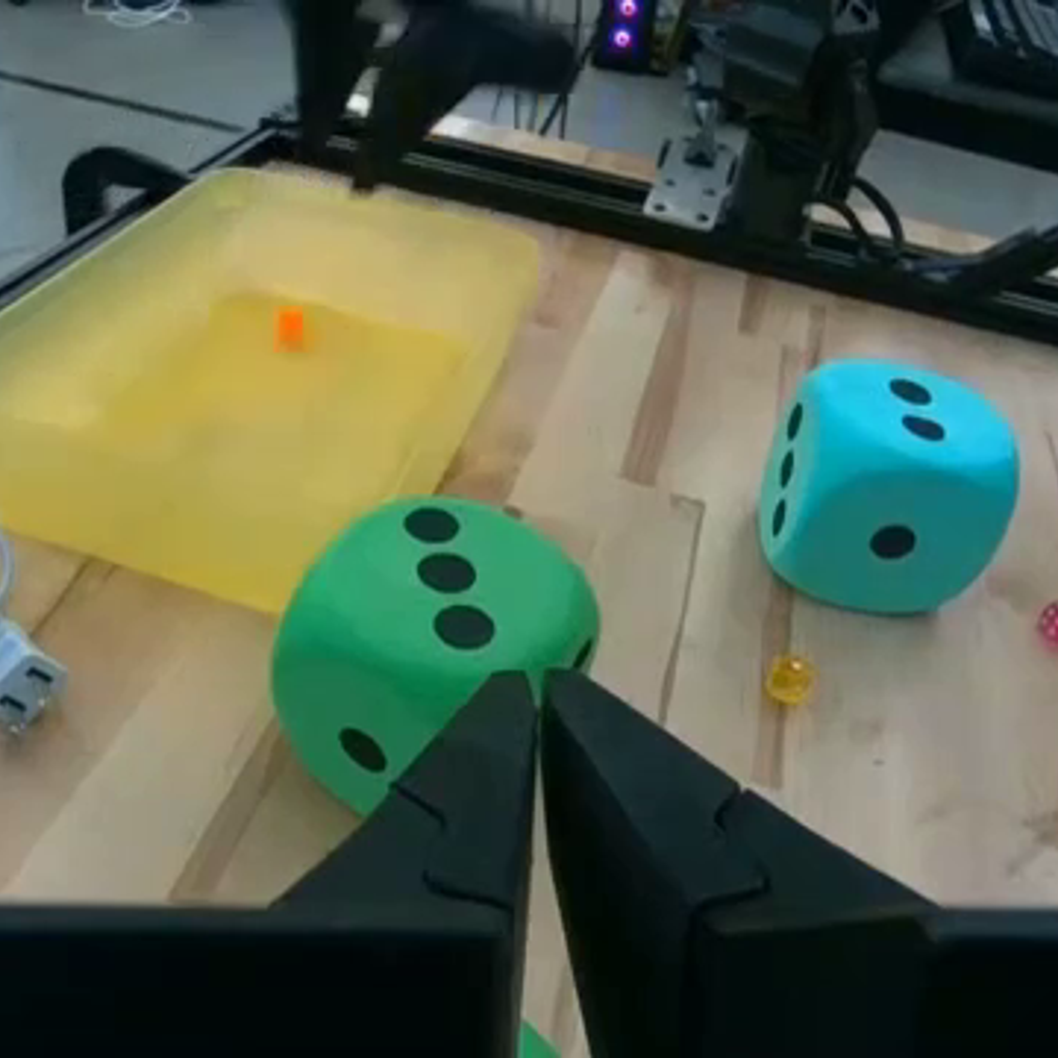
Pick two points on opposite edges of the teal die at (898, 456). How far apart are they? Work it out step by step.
Physical size ≈ 10.2 cm
Endpoints: (852, 608), (925, 372)
Size in the image = sqrt((925 - 852)^2 + (608 - 372)^2) = 247 px
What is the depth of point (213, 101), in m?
3.384
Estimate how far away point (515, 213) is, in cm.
67.9
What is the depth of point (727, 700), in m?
0.354
